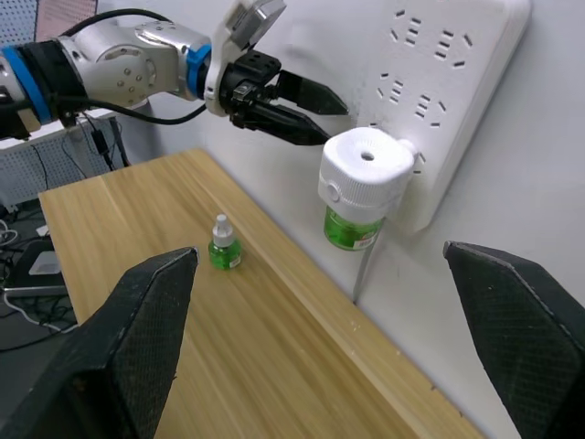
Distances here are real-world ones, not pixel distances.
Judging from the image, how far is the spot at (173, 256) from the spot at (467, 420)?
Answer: Around 38.8 cm
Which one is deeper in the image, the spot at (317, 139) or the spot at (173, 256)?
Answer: The spot at (317, 139)
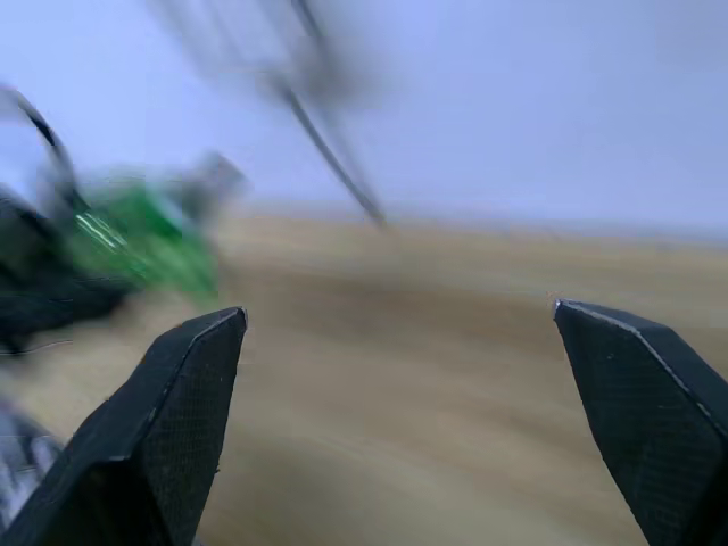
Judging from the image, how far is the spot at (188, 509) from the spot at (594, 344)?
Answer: Around 7.9 cm
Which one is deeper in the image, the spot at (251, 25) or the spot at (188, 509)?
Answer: The spot at (251, 25)
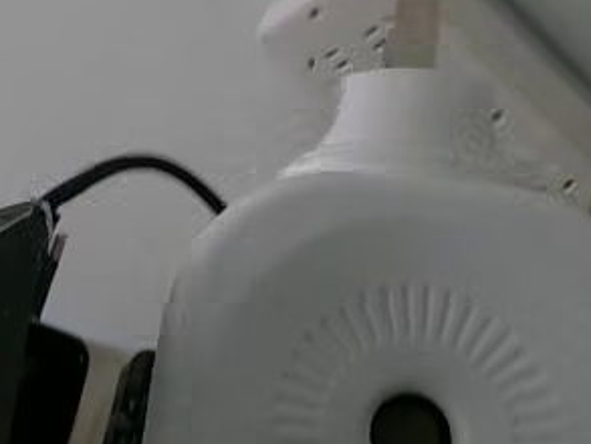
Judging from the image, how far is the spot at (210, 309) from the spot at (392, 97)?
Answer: Around 3.1 cm
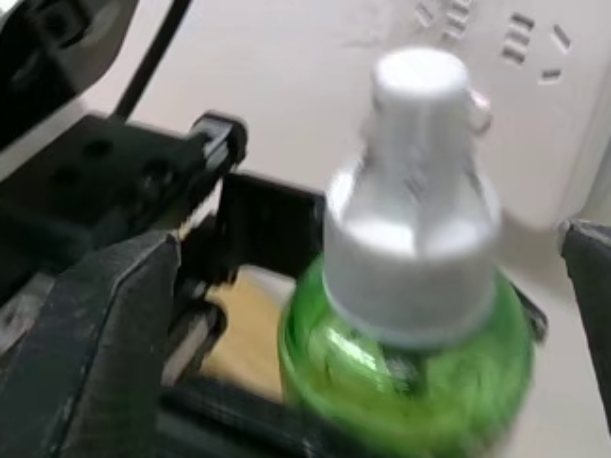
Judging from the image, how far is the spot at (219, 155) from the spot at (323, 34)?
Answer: Around 19.4 cm
